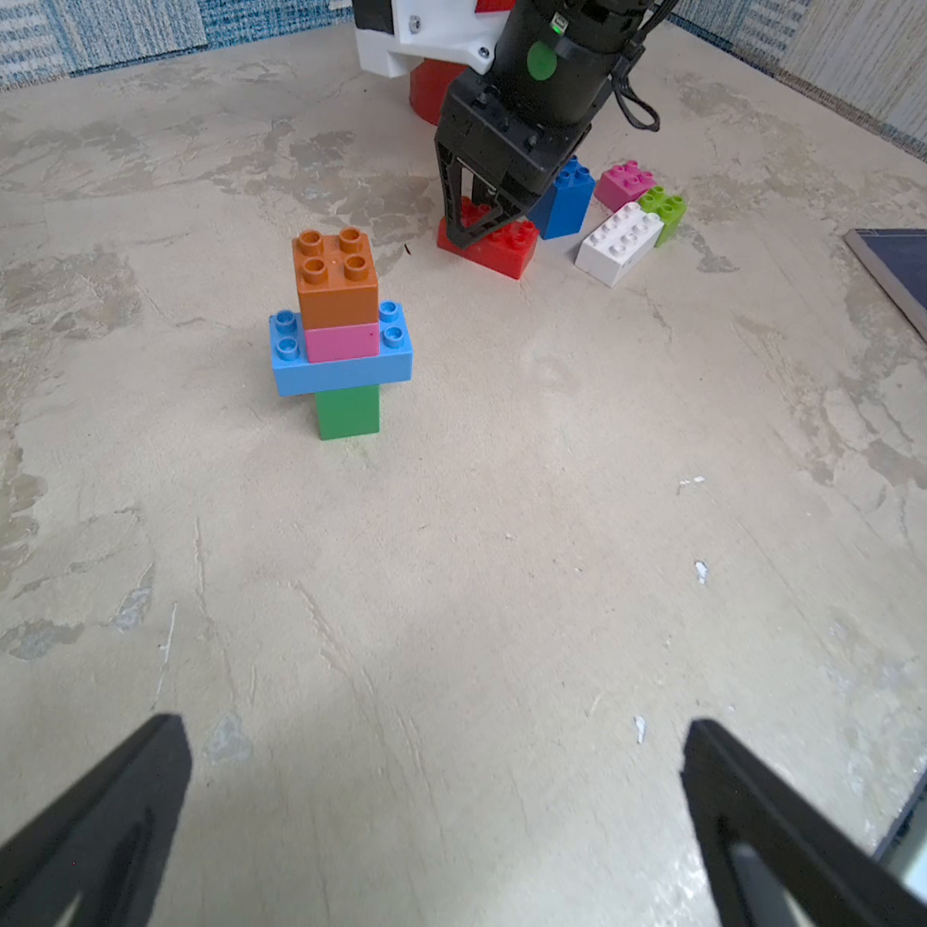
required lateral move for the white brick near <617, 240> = right
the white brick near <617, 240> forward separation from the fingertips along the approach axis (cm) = 31.6
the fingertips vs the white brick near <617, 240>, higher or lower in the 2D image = lower
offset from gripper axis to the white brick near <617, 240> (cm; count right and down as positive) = [12.0, -4.7]
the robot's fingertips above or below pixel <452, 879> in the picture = above
